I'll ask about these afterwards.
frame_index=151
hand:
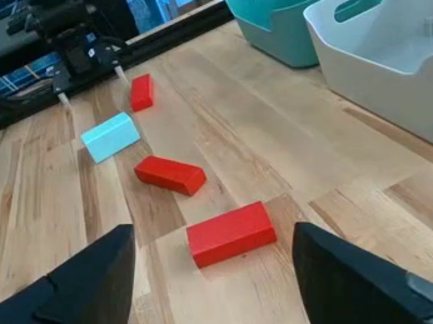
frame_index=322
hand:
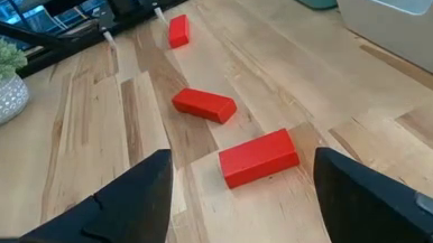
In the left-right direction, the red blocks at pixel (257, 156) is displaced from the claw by 2.5 centimeters right.
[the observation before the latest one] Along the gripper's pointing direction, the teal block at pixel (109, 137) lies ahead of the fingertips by 36.6 centimeters.
